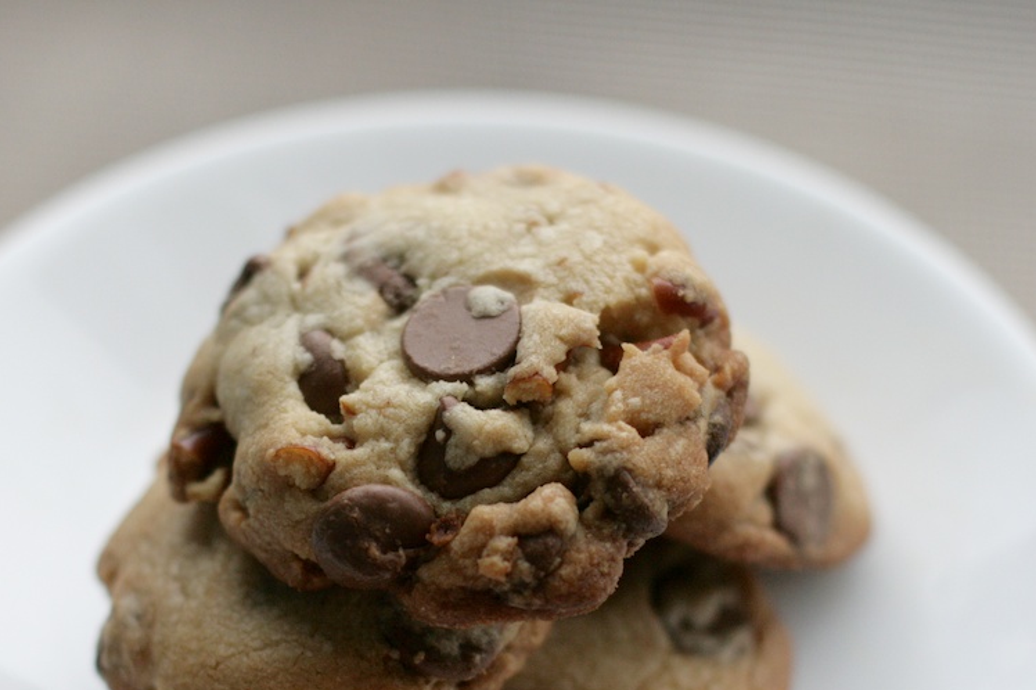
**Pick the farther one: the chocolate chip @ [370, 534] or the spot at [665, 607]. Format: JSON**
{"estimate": "spot at [665, 607]"}

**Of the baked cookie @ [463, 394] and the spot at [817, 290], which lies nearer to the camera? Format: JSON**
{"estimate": "baked cookie @ [463, 394]"}

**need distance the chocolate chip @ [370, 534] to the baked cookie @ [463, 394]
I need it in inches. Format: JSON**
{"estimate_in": 0.8}

